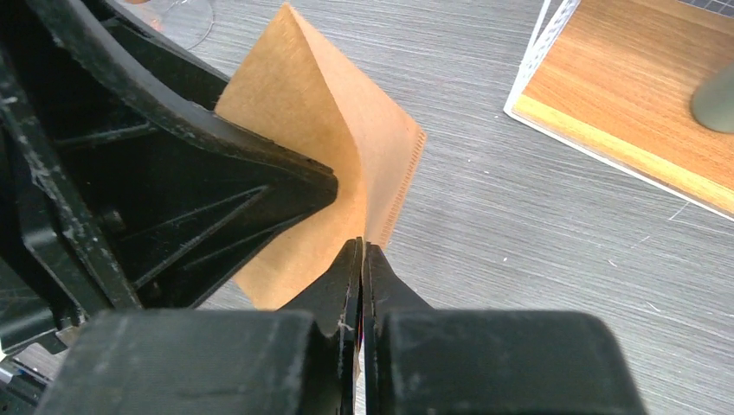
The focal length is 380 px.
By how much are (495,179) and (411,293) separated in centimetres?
31.9

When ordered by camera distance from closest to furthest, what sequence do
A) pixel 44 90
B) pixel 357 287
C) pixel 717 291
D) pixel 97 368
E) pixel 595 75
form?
pixel 97 368 → pixel 44 90 → pixel 357 287 → pixel 717 291 → pixel 595 75

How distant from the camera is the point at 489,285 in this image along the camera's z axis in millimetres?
359

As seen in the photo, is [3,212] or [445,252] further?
[445,252]

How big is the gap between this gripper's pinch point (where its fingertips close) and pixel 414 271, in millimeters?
235

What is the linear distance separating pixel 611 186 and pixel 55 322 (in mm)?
419

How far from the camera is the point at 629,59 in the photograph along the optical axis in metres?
0.380

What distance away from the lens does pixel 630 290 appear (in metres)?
0.337

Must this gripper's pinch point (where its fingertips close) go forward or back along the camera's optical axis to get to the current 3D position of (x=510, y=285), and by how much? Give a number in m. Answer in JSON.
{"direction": "forward", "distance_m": 0.206}

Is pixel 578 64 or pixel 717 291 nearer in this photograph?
pixel 717 291

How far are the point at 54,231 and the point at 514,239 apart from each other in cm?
35.8

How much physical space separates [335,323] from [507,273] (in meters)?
0.323

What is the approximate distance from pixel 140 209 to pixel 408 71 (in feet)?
1.276

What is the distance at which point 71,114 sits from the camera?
70 millimetres

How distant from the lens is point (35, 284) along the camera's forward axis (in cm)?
8.4

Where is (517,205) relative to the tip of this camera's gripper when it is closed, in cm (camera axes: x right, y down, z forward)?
(15.1, -2.0, 22.5)

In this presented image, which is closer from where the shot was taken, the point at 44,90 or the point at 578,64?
the point at 44,90

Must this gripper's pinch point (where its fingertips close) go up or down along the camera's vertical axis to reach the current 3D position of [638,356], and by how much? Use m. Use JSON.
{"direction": "down", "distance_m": 0.113}

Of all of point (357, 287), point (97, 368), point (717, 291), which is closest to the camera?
point (97, 368)

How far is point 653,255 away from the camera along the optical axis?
1.120ft

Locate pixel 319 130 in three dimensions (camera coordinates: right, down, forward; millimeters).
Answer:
(-16, -26, 124)

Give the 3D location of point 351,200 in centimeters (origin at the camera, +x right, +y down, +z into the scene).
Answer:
(-0.7, -0.3, 14.3)

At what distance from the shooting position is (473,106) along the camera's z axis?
409 mm

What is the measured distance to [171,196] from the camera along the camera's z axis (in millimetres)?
99

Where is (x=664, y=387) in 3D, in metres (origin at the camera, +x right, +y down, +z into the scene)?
(0.250, 0.152, 0.314)

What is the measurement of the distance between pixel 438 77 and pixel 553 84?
0.398 feet

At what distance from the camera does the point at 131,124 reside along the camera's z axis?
0.078m
